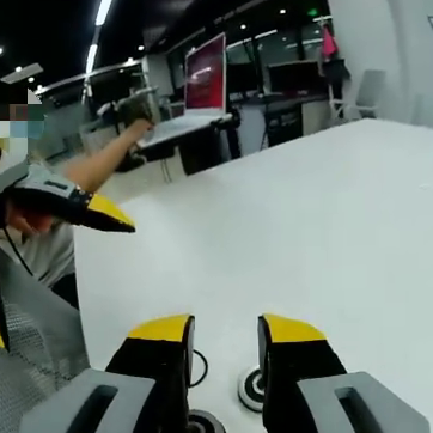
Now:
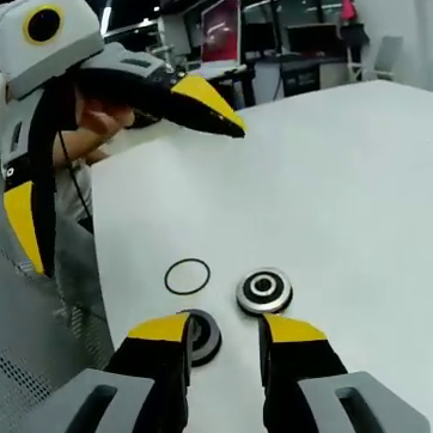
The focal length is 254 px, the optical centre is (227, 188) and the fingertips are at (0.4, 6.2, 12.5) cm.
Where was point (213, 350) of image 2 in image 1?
out of view
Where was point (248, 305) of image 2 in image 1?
[250, 403]
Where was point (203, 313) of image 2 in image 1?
[205, 414]
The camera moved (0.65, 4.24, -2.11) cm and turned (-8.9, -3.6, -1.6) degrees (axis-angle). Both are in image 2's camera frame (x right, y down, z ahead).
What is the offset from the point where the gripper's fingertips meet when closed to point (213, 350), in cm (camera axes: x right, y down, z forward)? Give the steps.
Same point in image 1: out of view, so can't triangulate
Depth ≈ 14.7 cm
Right of the camera ≈ -0.9 cm
Down from the camera ≈ 11.0 cm
From the fingertips = (right, down, depth) - fingertips = (-0.9, 11.0, 14.7) - (0.4, 6.2, 12.5) = (-1.3, 4.8, 2.2) cm
Between the fingers? no
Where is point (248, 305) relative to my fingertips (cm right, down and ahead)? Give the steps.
Same point in image 1: (250, 403)
Lens distortion: too large to triangulate
Depth ≈ 16.7 cm
Right of the camera ≈ 1.5 cm
Down from the camera ≈ 8.3 cm
From the fingertips = (right, down, depth) - fingertips = (1.5, 8.3, 16.7) - (0.4, 6.2, 12.5) = (1.1, 2.1, 4.2) cm
Between the fingers? no
